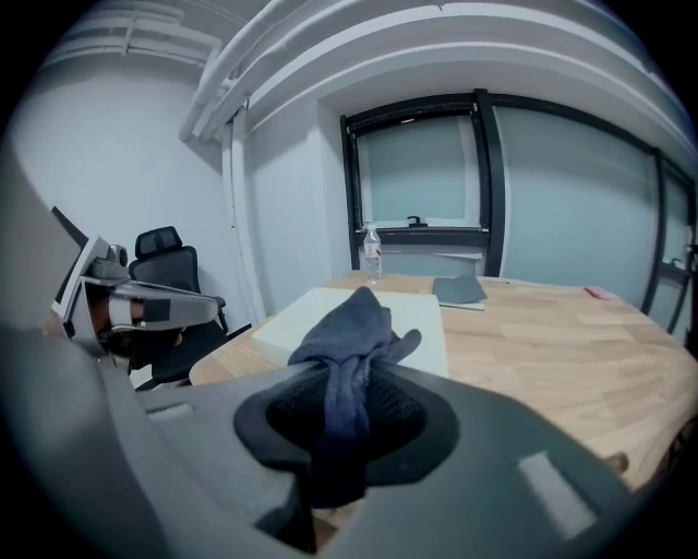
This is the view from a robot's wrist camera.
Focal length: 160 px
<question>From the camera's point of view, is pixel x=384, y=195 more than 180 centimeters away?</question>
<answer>Nope</answer>
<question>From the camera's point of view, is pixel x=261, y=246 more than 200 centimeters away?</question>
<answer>Nope</answer>
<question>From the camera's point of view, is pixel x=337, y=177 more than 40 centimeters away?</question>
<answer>Yep</answer>
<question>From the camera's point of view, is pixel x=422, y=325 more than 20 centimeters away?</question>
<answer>Yep</answer>
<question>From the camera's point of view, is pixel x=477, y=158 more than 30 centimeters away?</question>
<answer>Yep</answer>
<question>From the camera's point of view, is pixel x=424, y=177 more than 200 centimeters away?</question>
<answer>Nope</answer>
